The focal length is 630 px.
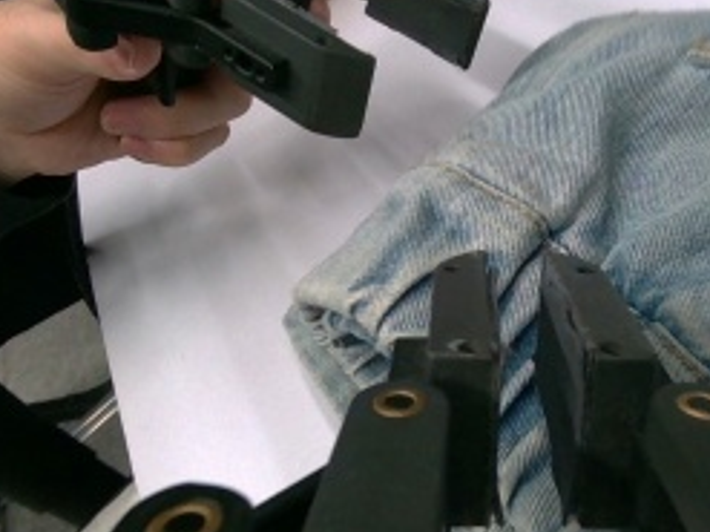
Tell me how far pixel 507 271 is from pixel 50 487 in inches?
20.61

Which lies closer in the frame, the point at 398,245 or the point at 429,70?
the point at 398,245

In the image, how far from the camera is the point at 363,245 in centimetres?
14.7

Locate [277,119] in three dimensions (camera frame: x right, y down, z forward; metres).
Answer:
(-0.041, -0.080, 0.348)

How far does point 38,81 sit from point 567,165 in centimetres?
17.3

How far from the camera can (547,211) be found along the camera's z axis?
0.128m

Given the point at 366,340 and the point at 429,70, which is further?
the point at 429,70

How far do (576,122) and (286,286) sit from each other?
156mm

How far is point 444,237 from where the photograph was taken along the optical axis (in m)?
0.137

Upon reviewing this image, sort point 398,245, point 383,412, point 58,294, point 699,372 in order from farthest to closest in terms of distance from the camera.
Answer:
point 58,294 → point 398,245 → point 699,372 → point 383,412

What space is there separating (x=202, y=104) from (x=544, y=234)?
150mm

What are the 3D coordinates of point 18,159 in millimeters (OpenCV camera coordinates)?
(-130, -42, 265)

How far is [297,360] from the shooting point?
245mm

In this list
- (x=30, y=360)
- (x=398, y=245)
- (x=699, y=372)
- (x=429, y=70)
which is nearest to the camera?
(x=699, y=372)

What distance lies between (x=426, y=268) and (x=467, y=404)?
6.1 cm

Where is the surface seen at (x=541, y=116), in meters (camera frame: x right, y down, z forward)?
(0.046, -0.037, 0.149)

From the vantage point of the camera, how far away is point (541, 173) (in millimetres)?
134

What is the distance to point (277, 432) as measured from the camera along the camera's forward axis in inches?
9.13

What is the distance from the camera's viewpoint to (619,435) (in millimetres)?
71

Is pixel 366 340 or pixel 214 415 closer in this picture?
pixel 366 340

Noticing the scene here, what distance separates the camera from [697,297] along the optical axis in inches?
4.00

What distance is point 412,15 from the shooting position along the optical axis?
0.197m

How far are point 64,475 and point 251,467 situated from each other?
1.242 ft
